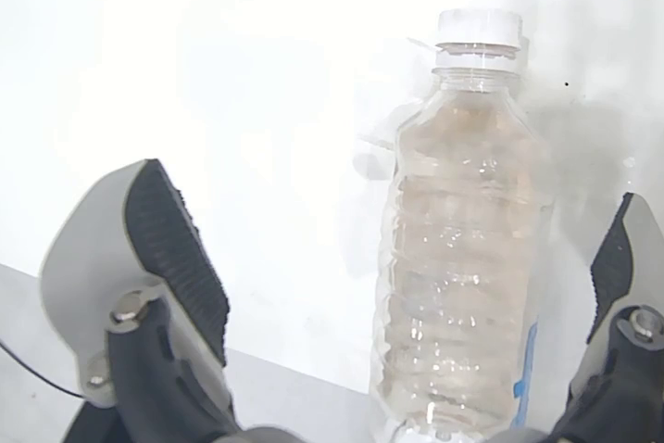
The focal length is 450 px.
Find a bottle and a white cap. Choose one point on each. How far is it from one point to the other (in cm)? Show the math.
Bottle: pixel (472, 183), depth ≈ 15.1 cm
White cap: pixel (489, 27), depth ≈ 14.7 cm
Offset in the image plane ≈ 5.2 cm
Depth offset = 15.1 − 14.7 = 0.4 cm
Total distance = √(offset in the image plane² + depth offset²) = √(5.2² + 0.4²) = 5.2 cm
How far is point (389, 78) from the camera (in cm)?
19.8
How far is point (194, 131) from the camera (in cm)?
22.0
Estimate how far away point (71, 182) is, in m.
0.240
